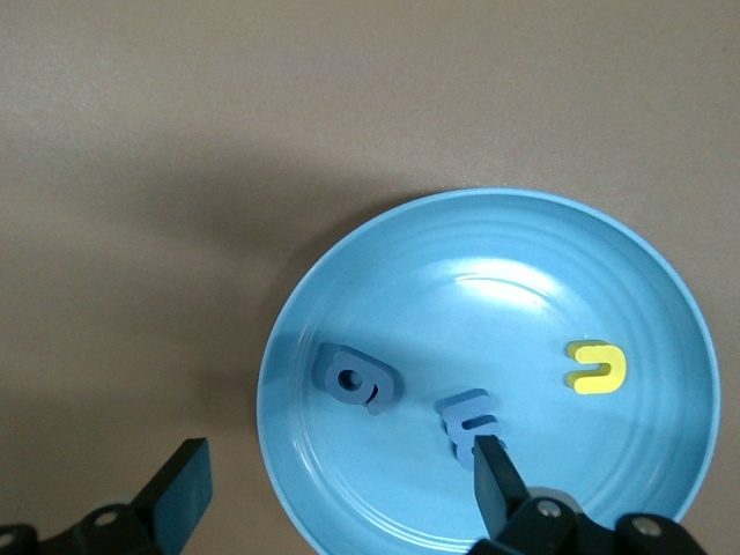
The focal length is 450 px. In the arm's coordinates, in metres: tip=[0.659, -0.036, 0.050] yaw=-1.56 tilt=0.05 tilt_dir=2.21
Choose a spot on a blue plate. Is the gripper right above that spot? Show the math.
Blue plate: pixel (468, 288)
Spot straight below the gripper: (352, 396)
Offset right in the picture: about 0.054 m
Offset up in the picture: about 0.048 m
Picture right, in the arm's axes = (cos(yaw), sin(yaw)) = (cos(-1.56), sin(-1.56)) = (0.011, -1.000)
Picture up, in the arm's axes = (-sin(yaw), cos(yaw)) = (1.000, 0.011)
Move = offset right * picture right + offset up * picture up = 0.054 * (0.011, -1.000) + 0.048 * (1.000, 0.011) = (0.049, -0.053) m
Target = tip + move = (0.659, -0.036) + (0.049, -0.053) = (0.708, -0.089) m
Length of the move = sqrt(0.049^2 + (-0.053)^2) = 0.072 m
Lined up (within 0.02 m)? 0.072 >= 0.02, so no
